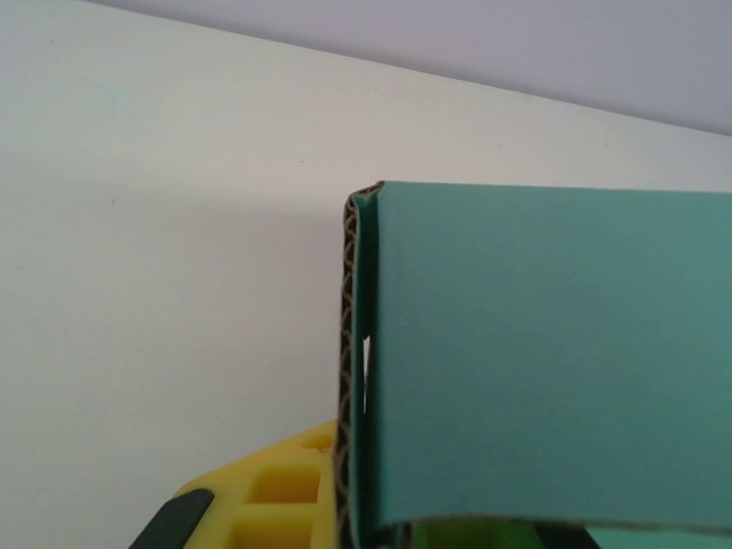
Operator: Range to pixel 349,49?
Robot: roughly 46.2 centimetres
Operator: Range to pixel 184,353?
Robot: roughly 24.4 centimetres
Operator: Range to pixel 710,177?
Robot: roughly 47.6 centimetres
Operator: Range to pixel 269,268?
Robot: roughly 28.8 centimetres
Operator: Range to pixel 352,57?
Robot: roughly 46.9 centimetres
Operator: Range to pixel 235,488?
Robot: roughly 6.5 centimetres
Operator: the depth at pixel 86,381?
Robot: roughly 22.5 centimetres
